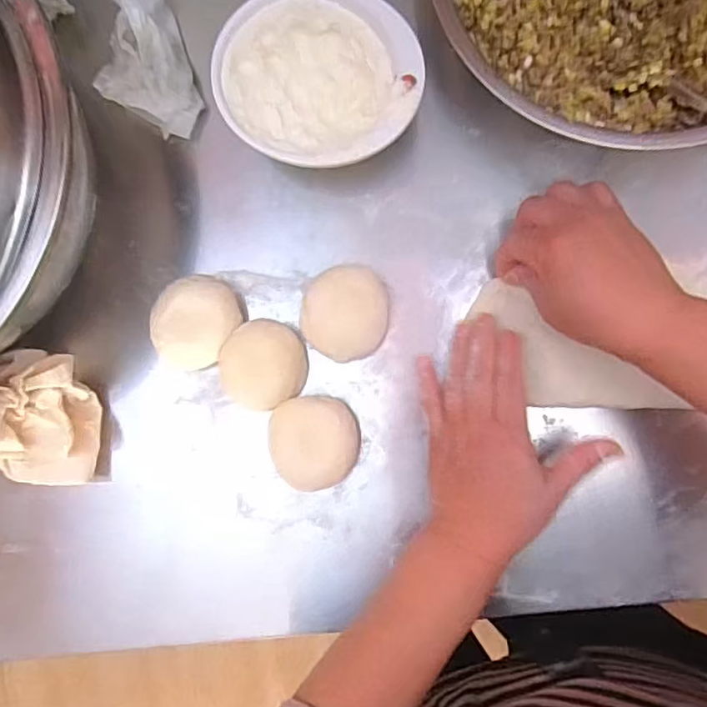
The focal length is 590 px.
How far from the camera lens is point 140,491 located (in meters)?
0.523

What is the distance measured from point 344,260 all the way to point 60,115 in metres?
0.204

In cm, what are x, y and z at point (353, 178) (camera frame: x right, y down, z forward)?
(0.0, -13.2, 44.2)

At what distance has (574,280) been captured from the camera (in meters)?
0.344

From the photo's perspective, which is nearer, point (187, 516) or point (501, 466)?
point (501, 466)

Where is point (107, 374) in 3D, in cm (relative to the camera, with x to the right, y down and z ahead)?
(-20.9, 1.8, 49.9)

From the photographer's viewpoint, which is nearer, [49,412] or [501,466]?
[501,466]

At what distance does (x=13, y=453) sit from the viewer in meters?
0.455

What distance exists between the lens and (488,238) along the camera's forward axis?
43.5cm

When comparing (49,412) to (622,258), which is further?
(49,412)

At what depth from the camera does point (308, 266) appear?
0.445m

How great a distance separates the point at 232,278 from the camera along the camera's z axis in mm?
450

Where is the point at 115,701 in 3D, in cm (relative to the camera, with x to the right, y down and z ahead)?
(-53.5, 78.2, 131.8)

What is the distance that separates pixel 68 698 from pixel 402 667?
1.322 metres

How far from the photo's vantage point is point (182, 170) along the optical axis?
547mm

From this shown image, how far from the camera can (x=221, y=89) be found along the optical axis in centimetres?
39.0

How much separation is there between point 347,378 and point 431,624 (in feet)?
0.582

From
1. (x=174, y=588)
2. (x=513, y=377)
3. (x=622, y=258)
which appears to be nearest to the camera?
(x=622, y=258)

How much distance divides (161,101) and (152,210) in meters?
0.116

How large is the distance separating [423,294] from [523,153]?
127 mm

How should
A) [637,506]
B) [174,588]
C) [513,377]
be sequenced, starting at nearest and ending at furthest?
[513,377], [637,506], [174,588]

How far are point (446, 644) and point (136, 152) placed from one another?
46.3 cm

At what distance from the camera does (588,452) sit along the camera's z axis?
373 millimetres
